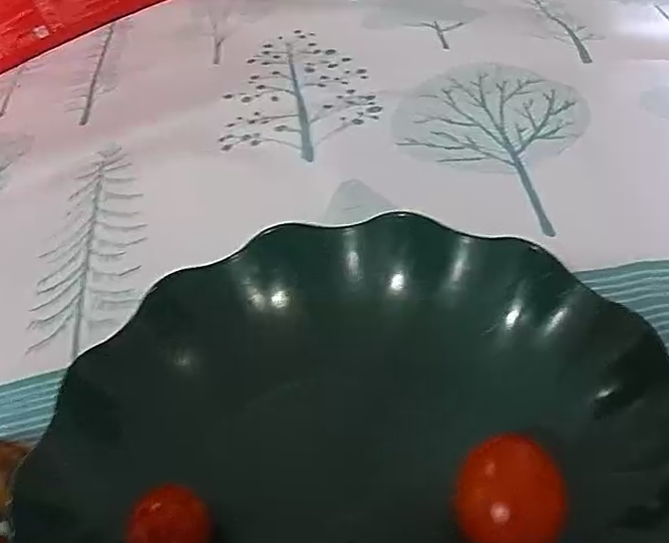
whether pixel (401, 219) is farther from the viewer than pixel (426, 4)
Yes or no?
no

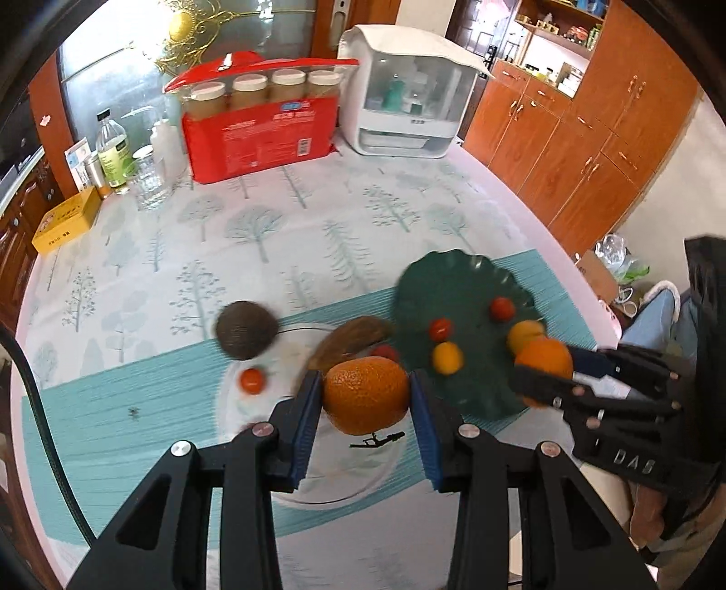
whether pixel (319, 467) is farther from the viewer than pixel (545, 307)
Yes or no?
no

